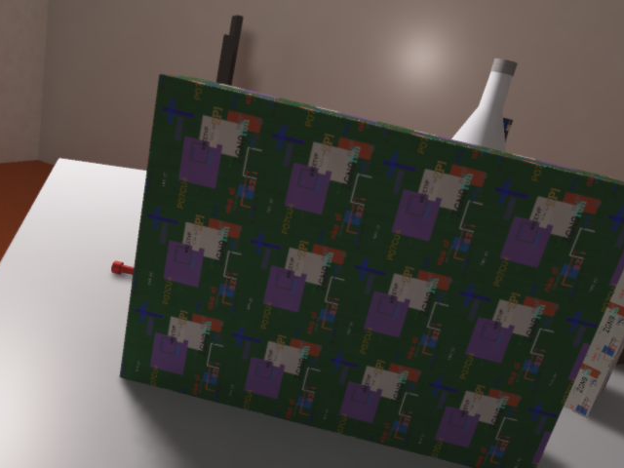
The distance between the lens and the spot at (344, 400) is 334 millimeters.
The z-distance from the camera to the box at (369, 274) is 308 millimeters.
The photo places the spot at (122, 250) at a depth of 551 millimeters.
